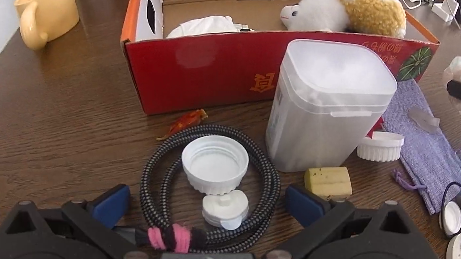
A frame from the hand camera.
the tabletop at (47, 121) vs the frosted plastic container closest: The frosted plastic container.
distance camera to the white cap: 14.7 centimeters.
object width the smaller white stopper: 2.7 centimeters.
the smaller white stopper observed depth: 13.4 centimeters.
